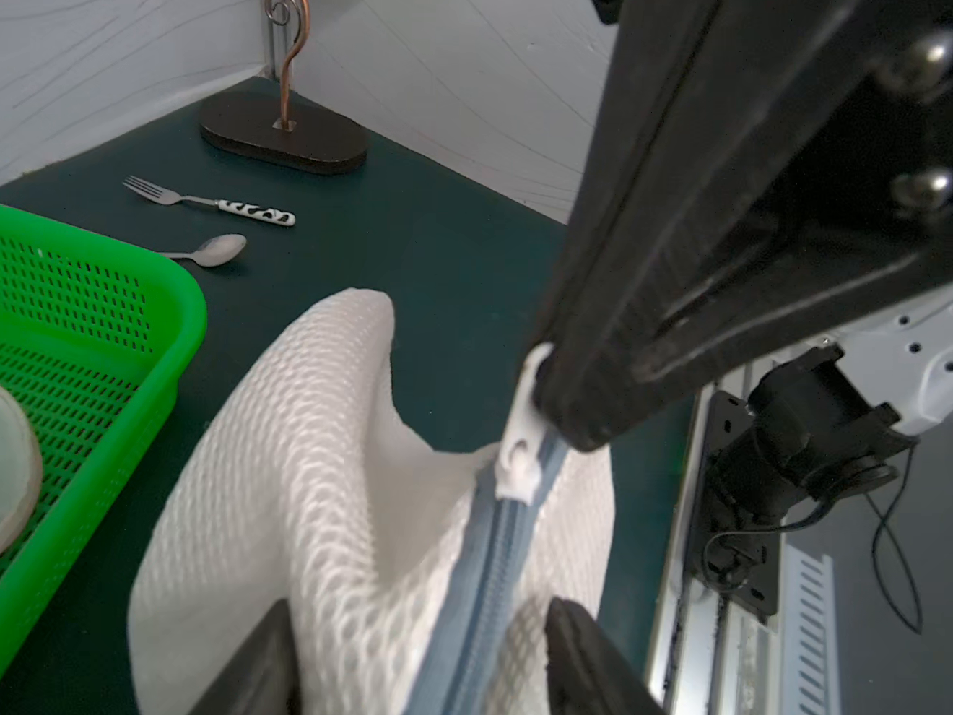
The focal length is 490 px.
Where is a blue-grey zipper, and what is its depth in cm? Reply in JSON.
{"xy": [485, 573], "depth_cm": 7.8}
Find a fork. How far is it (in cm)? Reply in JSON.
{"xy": [207, 201], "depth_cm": 53.4}
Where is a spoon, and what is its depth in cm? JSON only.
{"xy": [216, 250], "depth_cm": 48.0}
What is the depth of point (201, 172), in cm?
57.3
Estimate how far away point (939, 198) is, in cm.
6.5
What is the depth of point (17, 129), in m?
0.516
